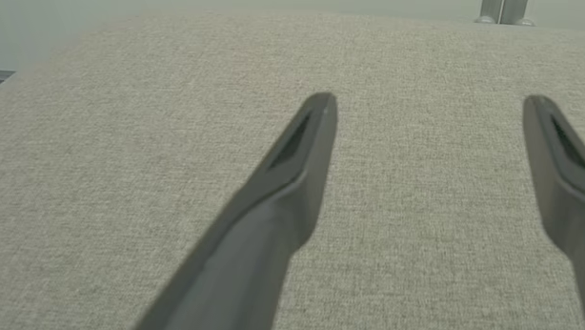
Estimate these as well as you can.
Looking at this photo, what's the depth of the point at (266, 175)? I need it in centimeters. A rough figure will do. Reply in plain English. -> Seen from the camera, the point at (266, 175) lies at a depth of 9 centimeters.
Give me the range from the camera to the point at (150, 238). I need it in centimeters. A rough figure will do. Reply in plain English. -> Relative to the camera, the point at (150, 238) sits at a depth of 25 centimeters.
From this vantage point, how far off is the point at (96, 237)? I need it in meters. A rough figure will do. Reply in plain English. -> The camera sees the point at (96, 237) at a depth of 0.26 meters.
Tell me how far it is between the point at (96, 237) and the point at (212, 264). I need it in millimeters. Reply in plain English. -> From the point at (96, 237) to the point at (212, 264) it is 201 millimeters.
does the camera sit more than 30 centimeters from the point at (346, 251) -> no
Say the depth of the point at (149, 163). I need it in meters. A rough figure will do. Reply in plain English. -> Measured from the camera, the point at (149, 163) is 0.29 meters away.
